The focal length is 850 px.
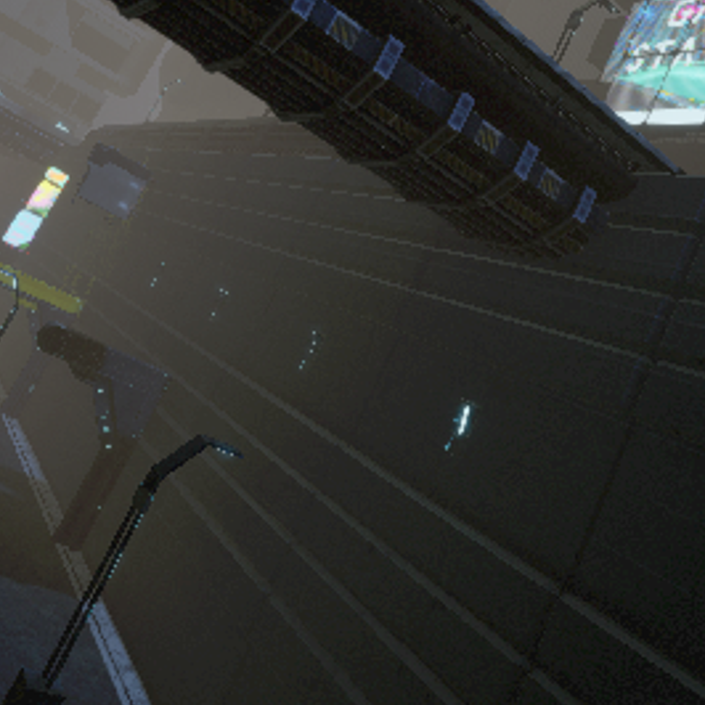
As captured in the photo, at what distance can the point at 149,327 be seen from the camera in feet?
89.7

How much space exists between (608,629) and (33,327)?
2820cm

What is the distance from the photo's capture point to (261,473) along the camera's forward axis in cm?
1832

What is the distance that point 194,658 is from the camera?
17.9 meters

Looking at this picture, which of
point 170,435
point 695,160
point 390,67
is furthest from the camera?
point 695,160

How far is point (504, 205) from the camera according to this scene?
12.3 m

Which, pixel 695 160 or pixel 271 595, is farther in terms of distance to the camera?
pixel 695 160

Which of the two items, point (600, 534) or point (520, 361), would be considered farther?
point (520, 361)

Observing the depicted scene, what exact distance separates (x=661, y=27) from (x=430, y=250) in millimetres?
19086

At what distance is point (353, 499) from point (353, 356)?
328cm

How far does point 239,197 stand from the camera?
2611 cm

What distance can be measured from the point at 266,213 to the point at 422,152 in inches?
535

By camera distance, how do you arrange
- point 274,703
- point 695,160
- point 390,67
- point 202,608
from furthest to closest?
point 695,160 → point 202,608 → point 274,703 → point 390,67

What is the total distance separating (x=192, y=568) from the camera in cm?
1943

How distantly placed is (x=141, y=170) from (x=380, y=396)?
68.7ft

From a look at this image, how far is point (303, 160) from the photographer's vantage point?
76.9ft

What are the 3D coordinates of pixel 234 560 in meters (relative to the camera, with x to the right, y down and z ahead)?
(-2.23, 3.80, 17.78)

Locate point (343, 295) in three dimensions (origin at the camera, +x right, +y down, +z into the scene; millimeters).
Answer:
(-183, -1348, 18599)

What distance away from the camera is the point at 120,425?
23688 millimetres

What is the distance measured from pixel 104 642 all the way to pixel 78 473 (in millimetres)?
8563

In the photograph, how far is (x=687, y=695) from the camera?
31.4 feet

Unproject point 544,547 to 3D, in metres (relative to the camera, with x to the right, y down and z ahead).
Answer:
(2.61, 2.49, 12.04)

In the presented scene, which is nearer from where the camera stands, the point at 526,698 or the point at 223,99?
the point at 526,698
